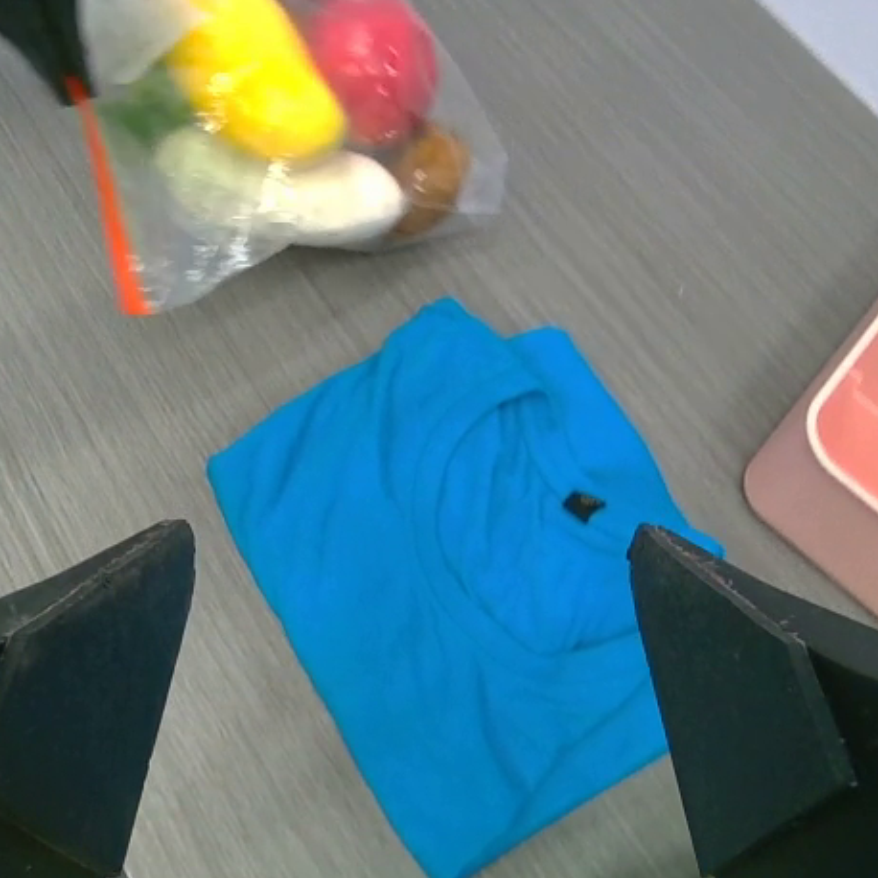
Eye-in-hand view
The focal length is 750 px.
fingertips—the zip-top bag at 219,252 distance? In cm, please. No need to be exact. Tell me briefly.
From the end effector fingertips to the zip-top bag at 219,252 it is 24 cm.
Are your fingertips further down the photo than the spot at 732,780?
No.
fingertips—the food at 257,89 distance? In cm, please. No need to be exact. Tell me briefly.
From the end effector fingertips to the food at 257,89 it is 27 cm.
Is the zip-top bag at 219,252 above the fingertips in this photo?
Yes.
